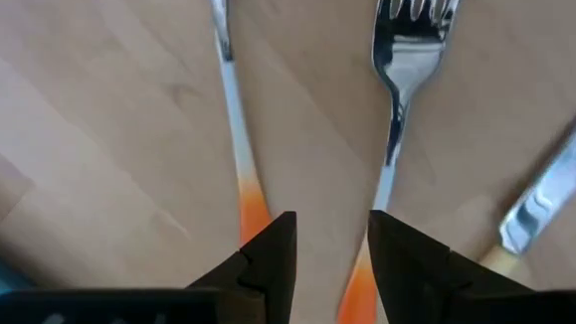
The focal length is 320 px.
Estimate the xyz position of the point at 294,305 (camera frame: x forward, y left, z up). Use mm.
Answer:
(196, -4, -88)

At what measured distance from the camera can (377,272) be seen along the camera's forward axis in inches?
3.66

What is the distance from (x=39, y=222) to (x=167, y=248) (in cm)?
7.6

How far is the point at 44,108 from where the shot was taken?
0.15 m

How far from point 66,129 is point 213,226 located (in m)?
0.08

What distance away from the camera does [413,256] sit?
7.0cm

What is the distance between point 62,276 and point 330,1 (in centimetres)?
23.1

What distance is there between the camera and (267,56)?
126 mm

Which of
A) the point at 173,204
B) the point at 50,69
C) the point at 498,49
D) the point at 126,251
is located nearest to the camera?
the point at 498,49

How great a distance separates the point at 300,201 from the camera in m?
0.16

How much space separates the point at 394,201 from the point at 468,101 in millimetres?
54

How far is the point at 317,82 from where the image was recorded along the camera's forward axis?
0.13 m

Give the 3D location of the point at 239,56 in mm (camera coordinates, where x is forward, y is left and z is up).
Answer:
(127, 19, 41)

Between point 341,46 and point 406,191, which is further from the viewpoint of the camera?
point 406,191

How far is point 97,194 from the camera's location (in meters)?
0.17

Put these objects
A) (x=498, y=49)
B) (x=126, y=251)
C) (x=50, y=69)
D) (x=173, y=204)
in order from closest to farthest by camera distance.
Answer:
(x=498, y=49) < (x=50, y=69) < (x=173, y=204) < (x=126, y=251)

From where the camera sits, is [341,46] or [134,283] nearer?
[341,46]

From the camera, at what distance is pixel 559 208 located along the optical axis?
5.42 inches

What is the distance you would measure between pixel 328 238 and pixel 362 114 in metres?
0.07

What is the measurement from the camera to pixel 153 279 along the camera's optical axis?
202 mm

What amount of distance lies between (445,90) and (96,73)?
143mm

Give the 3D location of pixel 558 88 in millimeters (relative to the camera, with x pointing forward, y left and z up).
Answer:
(116, -101, 27)
